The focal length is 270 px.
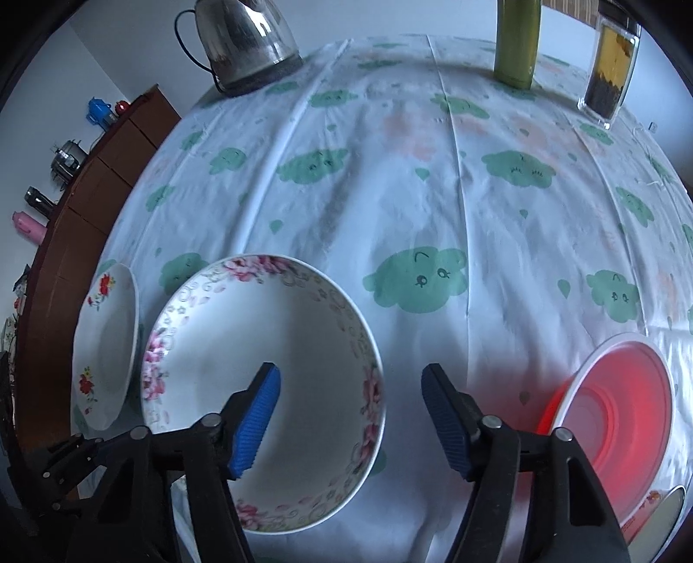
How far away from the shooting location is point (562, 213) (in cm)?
15.4

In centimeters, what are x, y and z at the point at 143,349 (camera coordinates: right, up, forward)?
(-19.3, -4.8, 19.2)

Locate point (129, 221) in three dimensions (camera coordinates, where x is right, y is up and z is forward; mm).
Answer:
(-321, 113, 277)

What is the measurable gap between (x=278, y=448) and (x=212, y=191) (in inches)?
9.86

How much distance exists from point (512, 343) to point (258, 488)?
179mm

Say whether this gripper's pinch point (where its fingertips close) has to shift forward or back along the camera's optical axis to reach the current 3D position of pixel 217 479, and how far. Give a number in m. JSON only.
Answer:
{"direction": "back", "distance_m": 0.080}

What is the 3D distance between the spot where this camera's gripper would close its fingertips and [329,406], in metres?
0.034

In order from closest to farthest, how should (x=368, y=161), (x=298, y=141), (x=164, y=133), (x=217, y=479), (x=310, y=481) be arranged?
(x=217, y=479)
(x=310, y=481)
(x=368, y=161)
(x=298, y=141)
(x=164, y=133)

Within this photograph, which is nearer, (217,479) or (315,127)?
(217,479)

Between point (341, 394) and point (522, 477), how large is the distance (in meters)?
0.125

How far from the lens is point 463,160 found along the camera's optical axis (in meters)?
0.188

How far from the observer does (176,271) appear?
0.211 metres

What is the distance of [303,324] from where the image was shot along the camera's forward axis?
0.529 feet

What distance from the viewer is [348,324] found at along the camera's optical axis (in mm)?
139

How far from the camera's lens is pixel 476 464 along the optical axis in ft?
0.179

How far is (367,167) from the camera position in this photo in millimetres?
202

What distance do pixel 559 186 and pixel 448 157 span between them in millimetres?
105

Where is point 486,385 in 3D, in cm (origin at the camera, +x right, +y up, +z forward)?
(7.8, -5.0, 13.2)

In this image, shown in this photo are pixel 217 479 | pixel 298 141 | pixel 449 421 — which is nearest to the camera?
pixel 217 479

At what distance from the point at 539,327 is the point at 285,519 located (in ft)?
0.611

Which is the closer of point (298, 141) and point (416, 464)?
point (416, 464)

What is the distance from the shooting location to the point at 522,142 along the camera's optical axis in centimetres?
18.4

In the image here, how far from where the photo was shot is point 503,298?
14.6 centimetres

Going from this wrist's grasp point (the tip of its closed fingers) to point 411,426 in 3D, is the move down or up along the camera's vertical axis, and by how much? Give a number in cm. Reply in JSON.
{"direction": "down", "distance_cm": 3.4}

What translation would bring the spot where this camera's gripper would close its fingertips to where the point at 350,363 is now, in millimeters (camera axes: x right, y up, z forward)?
(-1, 1, 15)

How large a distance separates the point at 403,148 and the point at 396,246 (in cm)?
10.3

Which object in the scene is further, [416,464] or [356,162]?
[356,162]
